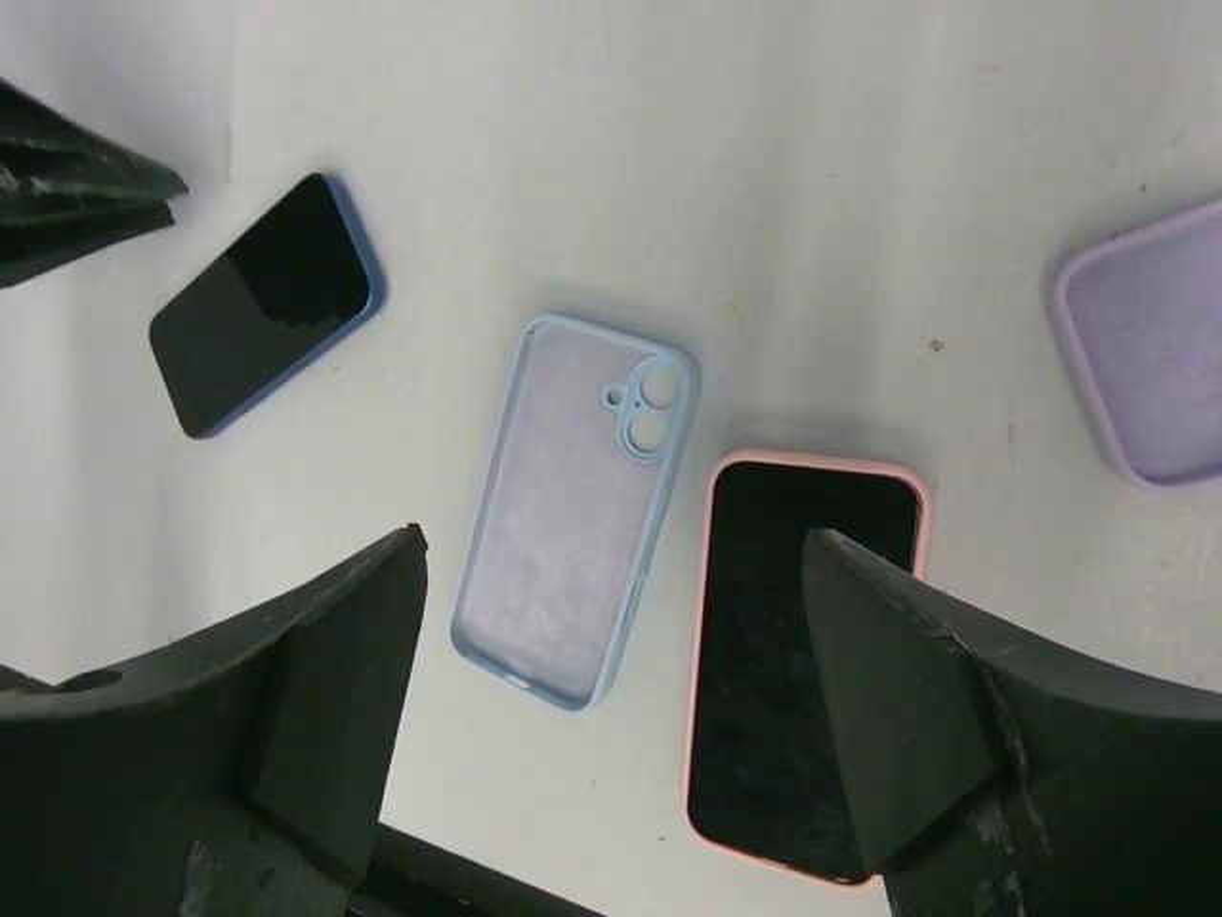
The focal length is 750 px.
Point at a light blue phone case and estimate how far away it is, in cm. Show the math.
Position in the image: (583, 467)
Edges: (517, 686), (620, 332)
Span in the image = √((620 - 517)² + (686 - 332)²) = 369 px
True span ≈ 15.5 cm
Depth = focal length · true span / span in the image = 750 · 15.5 / 369 = 31.5 cm
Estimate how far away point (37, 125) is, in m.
0.307
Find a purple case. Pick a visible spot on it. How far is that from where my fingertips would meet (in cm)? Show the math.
Where the fingertips would meet: at (613, 548), depth ≈ 14.9 cm
Purple case: at (1135, 300), depth ≈ 21.9 cm
Ahead = object depth - fingertip depth = 21.9 - 14.9 = 7.0 cm
Right of the fingertips ≈ 15.5 cm
Down from the fingertips ≈ -6.5 cm
Total distance = √(ahead² + right² + down²) = √(7.0² + 15.5² + (-6.5)²) = 18.2 cm
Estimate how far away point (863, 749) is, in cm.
11.4
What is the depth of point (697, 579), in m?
0.274
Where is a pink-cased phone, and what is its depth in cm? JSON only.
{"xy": [795, 459], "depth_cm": 25.7}
